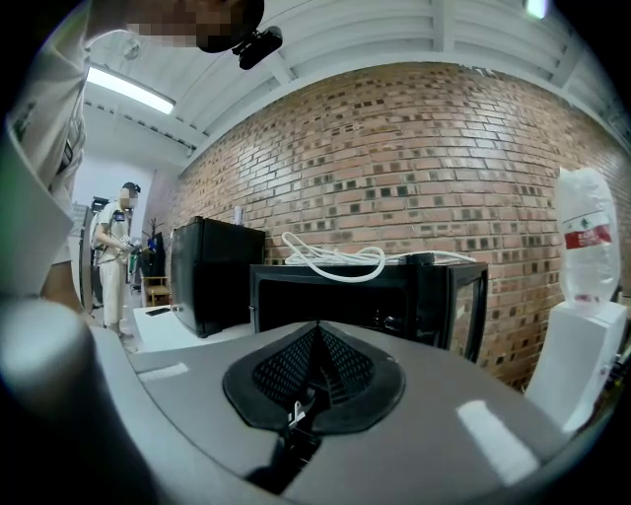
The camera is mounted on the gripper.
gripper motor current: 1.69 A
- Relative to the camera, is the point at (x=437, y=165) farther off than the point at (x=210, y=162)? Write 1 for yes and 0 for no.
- 0
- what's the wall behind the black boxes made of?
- Brick
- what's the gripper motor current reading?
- The gripper motor current is 1.69 A.
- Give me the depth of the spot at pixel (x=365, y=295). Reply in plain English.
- Approximately 28.8 cm.
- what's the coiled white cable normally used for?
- Carrying power or data
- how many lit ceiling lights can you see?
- Two lit ceiling lights are visible.
